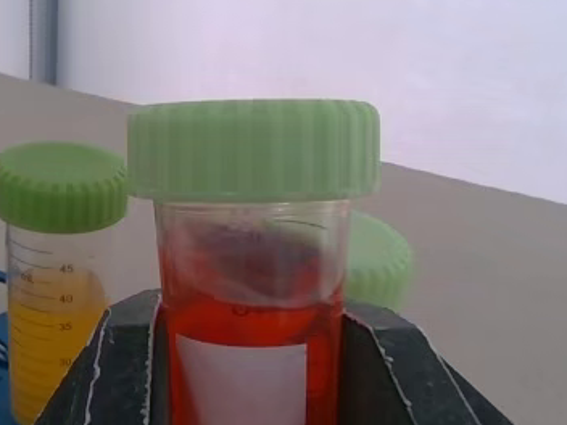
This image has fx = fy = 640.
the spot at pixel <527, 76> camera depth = 73 centimetres.
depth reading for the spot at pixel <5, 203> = 15 centimetres.
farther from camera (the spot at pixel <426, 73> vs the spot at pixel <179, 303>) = The spot at pixel <426, 73>.
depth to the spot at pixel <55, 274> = 15 centimetres.
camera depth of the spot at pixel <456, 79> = 75 centimetres.
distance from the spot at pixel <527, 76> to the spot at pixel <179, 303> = 72 centimetres.
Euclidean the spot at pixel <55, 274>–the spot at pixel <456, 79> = 67 centimetres.
